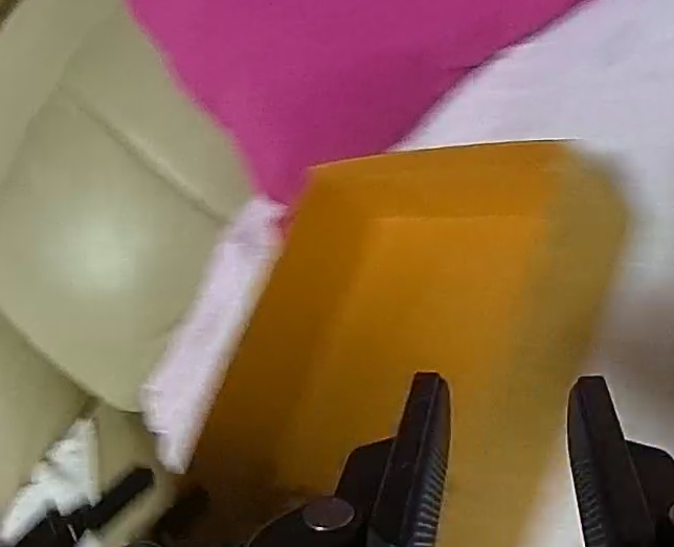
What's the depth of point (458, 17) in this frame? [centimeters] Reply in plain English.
The distance from the camera to point (458, 17) is 41.1 cm.

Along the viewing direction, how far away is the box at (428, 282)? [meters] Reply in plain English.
Seen from the camera, the box at (428, 282) lies at a depth of 0.350 m.

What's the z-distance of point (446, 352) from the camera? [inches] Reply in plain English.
Seen from the camera, point (446, 352) lies at a depth of 12.3 in.

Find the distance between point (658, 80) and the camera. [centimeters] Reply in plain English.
Point (658, 80) has a depth from the camera of 30.5 cm.

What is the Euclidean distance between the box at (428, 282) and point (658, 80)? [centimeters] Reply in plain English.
The estimated distance from point (658, 80) to the box at (428, 282) is 17.0 cm.

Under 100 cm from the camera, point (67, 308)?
Yes

